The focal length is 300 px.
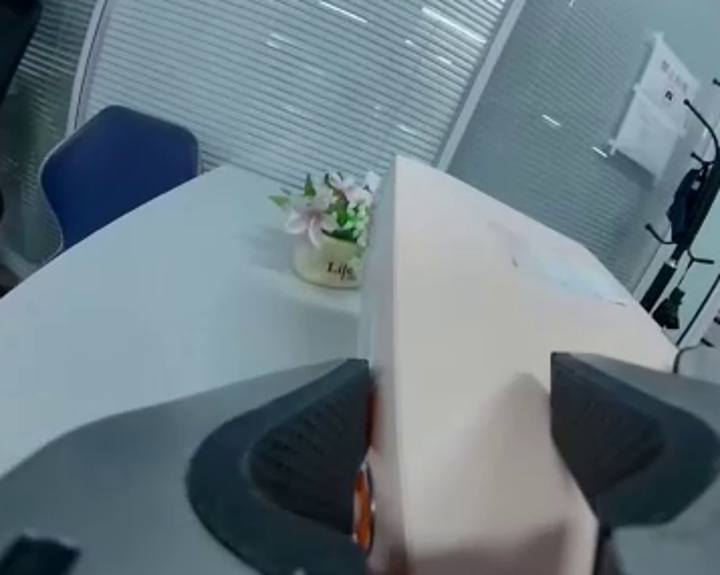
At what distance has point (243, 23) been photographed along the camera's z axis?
569 millimetres

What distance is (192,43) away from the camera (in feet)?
1.958

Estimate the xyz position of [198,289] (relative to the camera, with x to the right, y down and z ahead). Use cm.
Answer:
(-19.4, 0.9, 37.3)

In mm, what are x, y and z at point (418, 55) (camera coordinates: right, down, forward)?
(113, -567, 595)

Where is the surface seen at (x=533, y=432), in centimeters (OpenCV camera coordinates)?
(5.3, 5.2, 8.9)

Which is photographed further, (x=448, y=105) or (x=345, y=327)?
(x=448, y=105)

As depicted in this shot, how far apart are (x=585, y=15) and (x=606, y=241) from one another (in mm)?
801

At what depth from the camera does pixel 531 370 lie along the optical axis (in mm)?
103

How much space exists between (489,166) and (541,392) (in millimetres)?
801

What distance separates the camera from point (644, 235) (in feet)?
2.743

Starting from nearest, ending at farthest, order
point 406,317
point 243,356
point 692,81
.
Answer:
point 406,317, point 243,356, point 692,81

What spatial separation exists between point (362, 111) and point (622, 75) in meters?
0.837

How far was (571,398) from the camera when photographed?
0.259 feet

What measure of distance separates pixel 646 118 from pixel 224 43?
130.7 cm

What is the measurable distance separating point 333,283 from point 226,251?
0.535 feet

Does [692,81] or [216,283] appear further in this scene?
[692,81]

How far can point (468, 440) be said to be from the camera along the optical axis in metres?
0.085

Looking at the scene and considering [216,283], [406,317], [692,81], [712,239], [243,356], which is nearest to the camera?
[406,317]

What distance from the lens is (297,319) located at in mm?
392

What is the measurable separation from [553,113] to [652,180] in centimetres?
53.8

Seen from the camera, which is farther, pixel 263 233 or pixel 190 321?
pixel 263 233

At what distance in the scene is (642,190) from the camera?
73.8cm

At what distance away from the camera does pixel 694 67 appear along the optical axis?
17.51 inches
